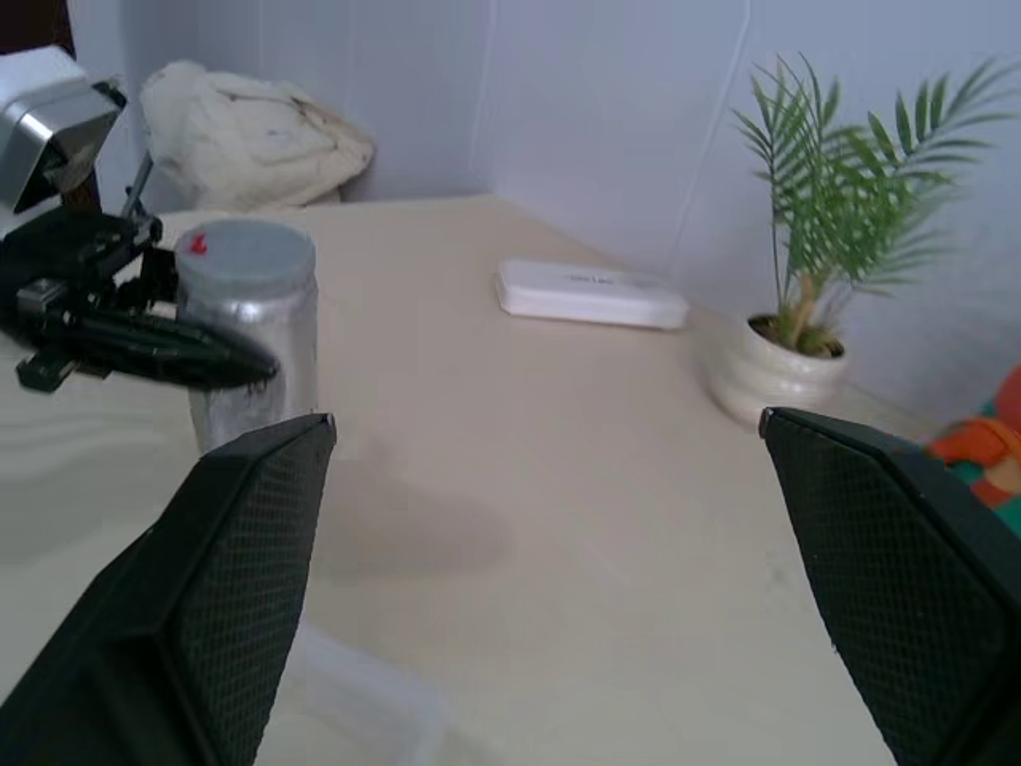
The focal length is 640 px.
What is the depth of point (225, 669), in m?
0.06
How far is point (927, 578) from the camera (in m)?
0.06
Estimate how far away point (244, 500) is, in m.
0.07
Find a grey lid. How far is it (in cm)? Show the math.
Location: (228, 256)
Opposite edges: (176, 257), (315, 257)
Size in pixels = 315 − 176 = 139 px
Physical size ≈ 5.6 cm
Depth = focal length × physical size / size in pixels = 640 × 5.6 / 139 = 25.8 cm
